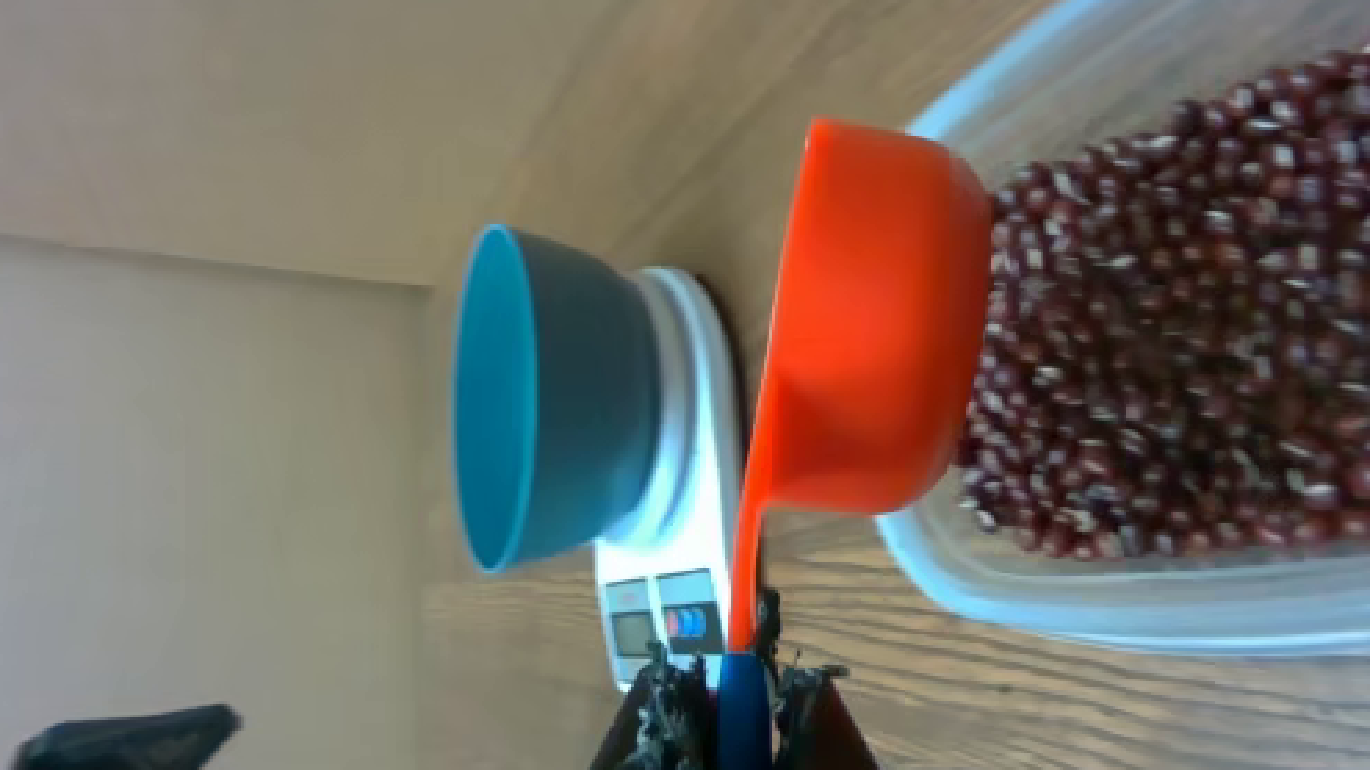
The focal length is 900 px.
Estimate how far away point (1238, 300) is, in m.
0.173
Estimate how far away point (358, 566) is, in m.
1.116
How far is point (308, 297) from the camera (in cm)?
111.3
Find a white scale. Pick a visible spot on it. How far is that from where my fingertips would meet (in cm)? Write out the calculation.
Where the fingertips would meet: pixel (763, 717), depth ~ 9.5 cm
White scale: pixel (665, 555), depth ~ 44.0 cm
Forward = object depth - fingertip depth = 44.0 - 9.5 = 34.5 cm
Right of the fingertips ~ -4.8 cm
Down from the fingertips ~ 4.8 cm
Distance = sqrt(forward**2 + right**2 + down**2) = sqrt(34.5**2 + (-4.8)**2 + 4.8**2) = 35.2 cm
